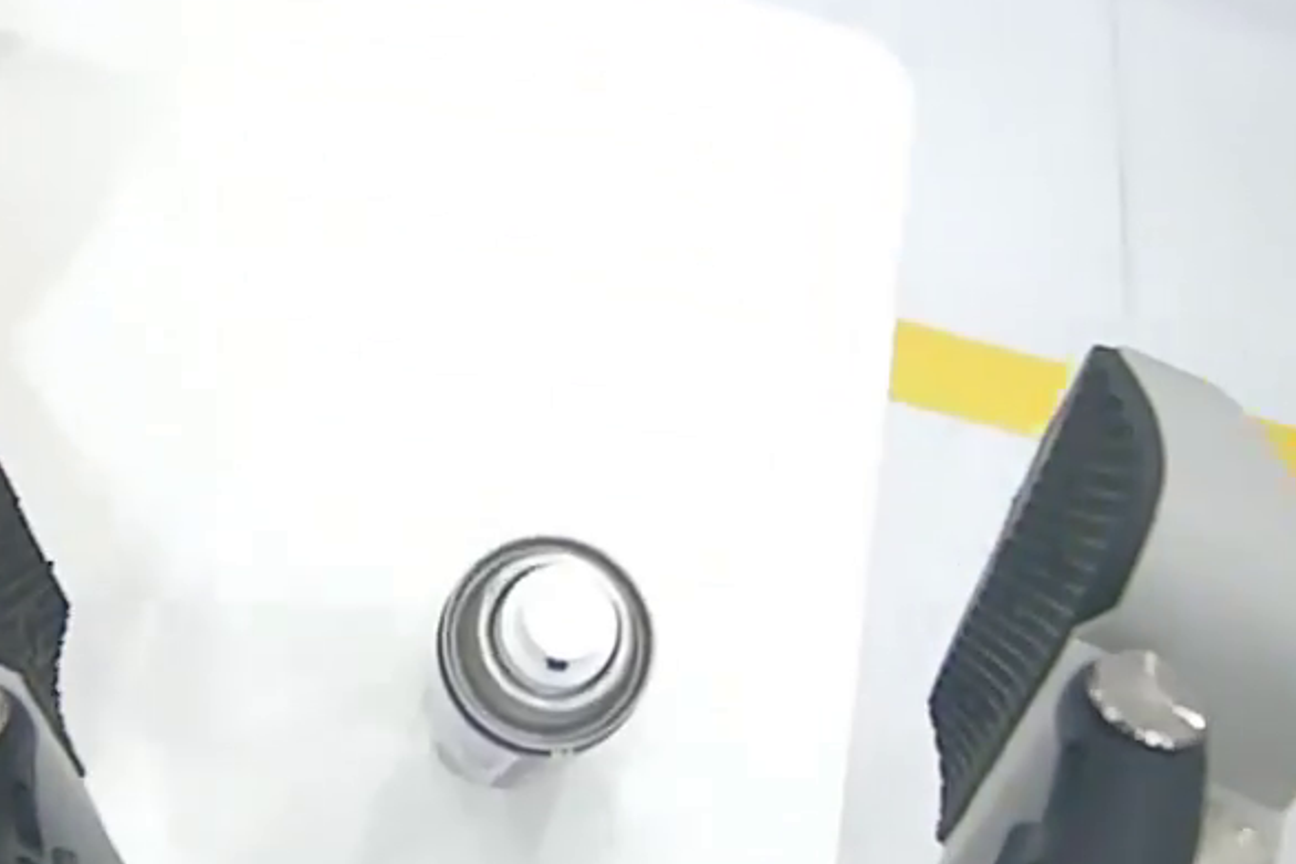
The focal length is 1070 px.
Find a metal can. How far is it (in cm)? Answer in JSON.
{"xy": [542, 661], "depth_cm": 22.8}
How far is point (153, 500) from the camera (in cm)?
31.0
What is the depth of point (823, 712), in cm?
31.3
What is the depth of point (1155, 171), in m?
1.25
